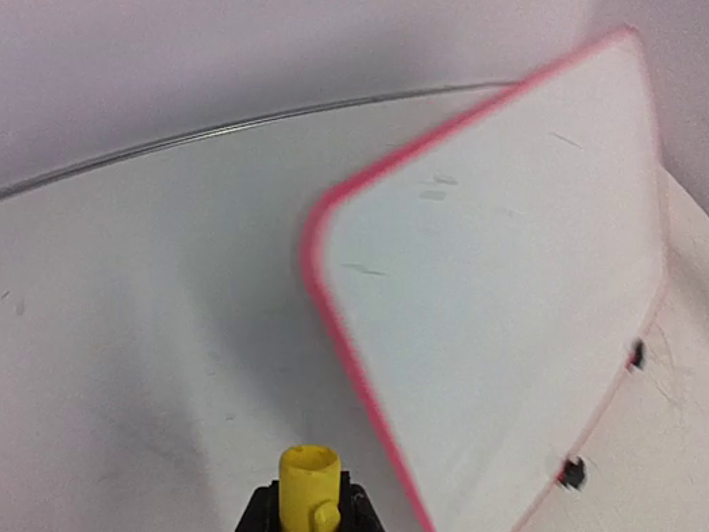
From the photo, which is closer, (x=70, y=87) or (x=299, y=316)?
(x=299, y=316)

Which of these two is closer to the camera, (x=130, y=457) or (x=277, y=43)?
(x=130, y=457)

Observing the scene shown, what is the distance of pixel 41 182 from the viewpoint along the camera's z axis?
492 mm

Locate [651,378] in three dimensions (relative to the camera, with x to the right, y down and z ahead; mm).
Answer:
(331, 122, 428)

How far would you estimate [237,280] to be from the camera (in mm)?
440

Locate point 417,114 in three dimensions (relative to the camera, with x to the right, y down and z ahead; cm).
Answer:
(9.6, -22.4, 65.3)

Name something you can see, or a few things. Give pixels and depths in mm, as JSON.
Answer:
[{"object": "yellow marker cap", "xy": [308, 493], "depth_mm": 71}]

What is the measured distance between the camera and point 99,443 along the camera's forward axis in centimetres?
32.2

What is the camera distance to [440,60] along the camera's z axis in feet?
2.08

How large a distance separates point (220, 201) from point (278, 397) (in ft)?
0.78

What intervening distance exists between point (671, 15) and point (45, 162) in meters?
1.07

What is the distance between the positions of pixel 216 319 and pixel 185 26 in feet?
1.16

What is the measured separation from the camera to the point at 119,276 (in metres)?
0.42

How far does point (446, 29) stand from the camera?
1.935 feet

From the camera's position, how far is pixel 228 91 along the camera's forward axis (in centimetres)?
57.4

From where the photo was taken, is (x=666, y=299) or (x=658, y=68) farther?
(x=658, y=68)

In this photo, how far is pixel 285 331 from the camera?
41.2cm

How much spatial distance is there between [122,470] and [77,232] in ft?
0.90
